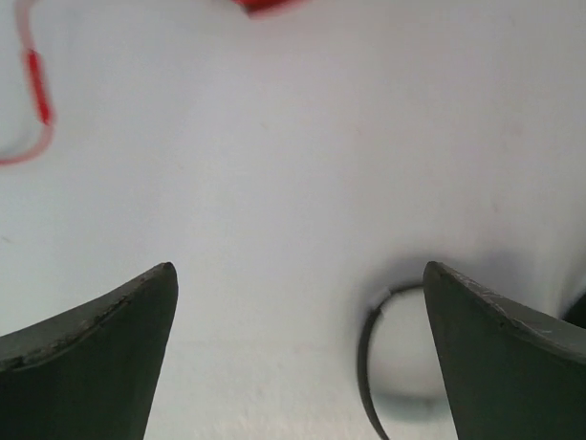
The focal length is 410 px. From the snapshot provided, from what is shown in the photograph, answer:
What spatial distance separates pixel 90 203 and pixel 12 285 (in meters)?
0.08

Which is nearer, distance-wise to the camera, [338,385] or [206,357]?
[206,357]

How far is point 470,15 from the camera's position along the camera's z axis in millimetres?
338

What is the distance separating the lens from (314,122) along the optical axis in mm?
325

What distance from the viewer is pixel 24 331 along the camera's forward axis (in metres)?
0.09

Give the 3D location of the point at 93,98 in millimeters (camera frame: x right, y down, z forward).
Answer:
(-142, -87, 297)

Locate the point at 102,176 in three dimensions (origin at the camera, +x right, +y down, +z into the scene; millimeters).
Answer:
(-138, -32, 303)

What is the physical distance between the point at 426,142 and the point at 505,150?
0.08 meters

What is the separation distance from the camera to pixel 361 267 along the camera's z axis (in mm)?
343

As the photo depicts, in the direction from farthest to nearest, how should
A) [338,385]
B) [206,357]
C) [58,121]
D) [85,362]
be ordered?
[338,385], [206,357], [58,121], [85,362]

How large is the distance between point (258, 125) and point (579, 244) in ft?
1.05

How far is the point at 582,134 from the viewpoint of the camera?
367 mm

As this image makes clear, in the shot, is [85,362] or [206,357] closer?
[85,362]

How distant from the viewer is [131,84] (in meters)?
0.30

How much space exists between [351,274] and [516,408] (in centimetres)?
25.9

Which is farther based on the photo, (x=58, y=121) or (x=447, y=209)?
(x=447, y=209)

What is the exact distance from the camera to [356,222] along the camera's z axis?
33.9 cm

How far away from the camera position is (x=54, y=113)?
0.29 m

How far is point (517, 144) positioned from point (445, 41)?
111 mm

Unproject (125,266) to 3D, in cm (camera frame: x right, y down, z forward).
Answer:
(-12.5, 3.5, 31.2)

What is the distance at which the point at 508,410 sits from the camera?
8.6cm

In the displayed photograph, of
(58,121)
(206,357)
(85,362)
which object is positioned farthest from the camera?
(206,357)

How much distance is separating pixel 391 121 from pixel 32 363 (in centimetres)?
31.2
